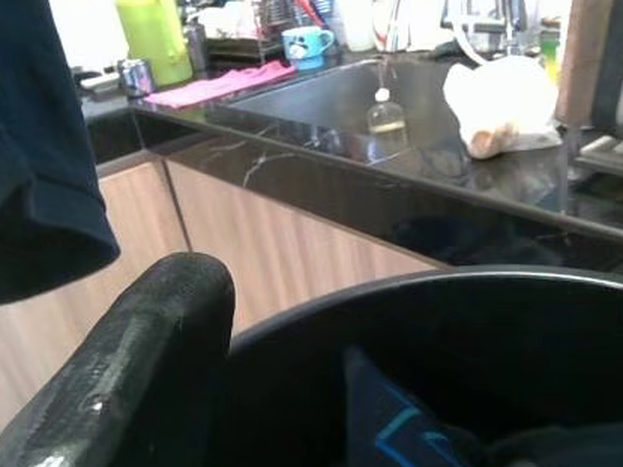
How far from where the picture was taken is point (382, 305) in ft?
1.15

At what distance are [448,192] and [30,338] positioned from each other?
39.58 inches

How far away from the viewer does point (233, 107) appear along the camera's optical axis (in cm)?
121.4

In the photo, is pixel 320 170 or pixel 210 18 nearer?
pixel 320 170

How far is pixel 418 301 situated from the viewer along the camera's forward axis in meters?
0.35

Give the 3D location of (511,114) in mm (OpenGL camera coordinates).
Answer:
(231, 137, -689)

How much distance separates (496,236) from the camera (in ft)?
2.10

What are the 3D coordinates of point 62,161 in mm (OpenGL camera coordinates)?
(-124, 36, -322)

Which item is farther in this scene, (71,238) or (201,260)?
(71,238)

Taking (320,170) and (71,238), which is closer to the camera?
(71,238)

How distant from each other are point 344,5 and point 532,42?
0.62m

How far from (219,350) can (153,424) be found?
1.9 cm

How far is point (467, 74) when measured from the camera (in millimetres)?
718

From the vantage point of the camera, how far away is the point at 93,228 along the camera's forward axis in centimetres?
34.8

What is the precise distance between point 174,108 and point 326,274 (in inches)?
20.41

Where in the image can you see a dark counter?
(391, 146)

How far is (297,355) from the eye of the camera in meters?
0.34

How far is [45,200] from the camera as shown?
310 mm
